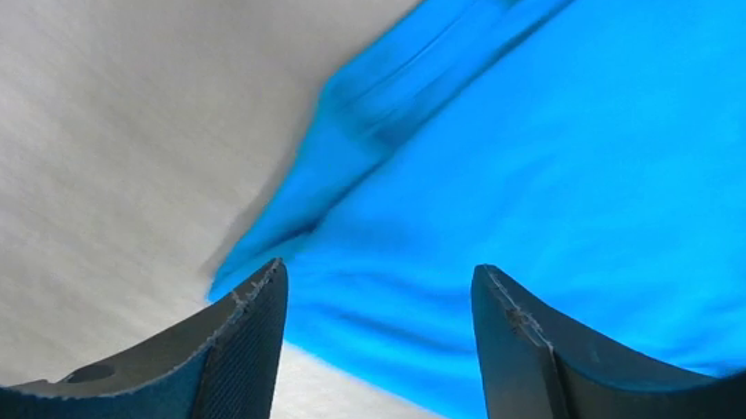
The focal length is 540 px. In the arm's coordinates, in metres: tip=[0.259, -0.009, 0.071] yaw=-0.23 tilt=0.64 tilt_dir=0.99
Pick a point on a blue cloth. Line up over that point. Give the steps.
Blue cloth: at (597, 119)
Spot straight below the gripper: (347, 220)
Offset right in the image: about 0.100 m
Offset up in the image: about 0.036 m
Image right, in the arm's axes = (cos(yaw), sin(yaw)) = (cos(-0.23), sin(-0.23)) = (0.974, -0.228)
Image up, in the arm's axes = (-sin(yaw), cos(yaw)) = (0.228, 0.974)
Move = offset right * image right + offset up * image up = 0.100 * (0.974, -0.228) + 0.036 * (0.228, 0.974) = (0.106, 0.012) m
Goal = tip + move = (0.259, -0.009) + (0.106, 0.012) = (0.365, 0.003) m
Distance to move = sqrt(0.106^2 + 0.012^2) = 0.107 m
Lined up to begin with (within 0.02 m)? 0.107 >= 0.02, so no
